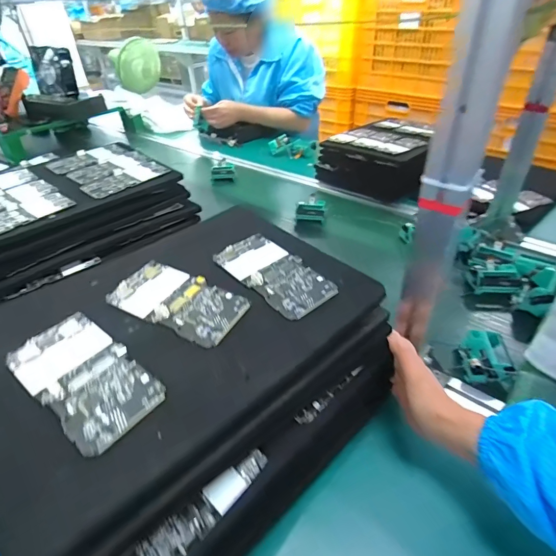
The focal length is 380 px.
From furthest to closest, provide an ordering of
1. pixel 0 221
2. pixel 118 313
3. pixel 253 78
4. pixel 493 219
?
pixel 253 78 > pixel 493 219 > pixel 0 221 > pixel 118 313

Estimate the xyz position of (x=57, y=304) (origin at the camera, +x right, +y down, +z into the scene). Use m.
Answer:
(-0.210, 0.026, 0.360)

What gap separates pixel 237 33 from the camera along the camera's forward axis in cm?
120.7

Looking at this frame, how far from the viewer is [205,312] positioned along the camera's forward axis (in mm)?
347

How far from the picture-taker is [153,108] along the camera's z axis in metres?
1.548

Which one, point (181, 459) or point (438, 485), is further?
point (438, 485)

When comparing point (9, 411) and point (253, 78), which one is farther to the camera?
point (253, 78)

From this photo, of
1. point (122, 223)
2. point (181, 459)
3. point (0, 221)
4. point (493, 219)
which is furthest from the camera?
point (493, 219)

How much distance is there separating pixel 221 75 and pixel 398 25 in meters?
0.734

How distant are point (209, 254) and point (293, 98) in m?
1.079

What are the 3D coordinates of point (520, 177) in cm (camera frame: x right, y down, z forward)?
(48.6, -20.1, 75.6)

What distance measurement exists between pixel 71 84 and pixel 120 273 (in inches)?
48.36

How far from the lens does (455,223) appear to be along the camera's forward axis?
1.203 feet

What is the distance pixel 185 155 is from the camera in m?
1.472

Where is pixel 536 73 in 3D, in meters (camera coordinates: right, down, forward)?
(0.428, -0.338, 0.623)

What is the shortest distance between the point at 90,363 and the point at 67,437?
0.062 meters

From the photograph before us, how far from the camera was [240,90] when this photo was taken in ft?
4.529

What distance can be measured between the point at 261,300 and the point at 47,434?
19.4 cm

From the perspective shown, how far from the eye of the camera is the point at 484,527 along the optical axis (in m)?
0.379

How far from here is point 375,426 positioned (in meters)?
0.453

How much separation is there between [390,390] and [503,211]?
20.99 inches

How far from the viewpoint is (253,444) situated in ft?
1.068

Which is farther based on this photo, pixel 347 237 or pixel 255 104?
pixel 255 104
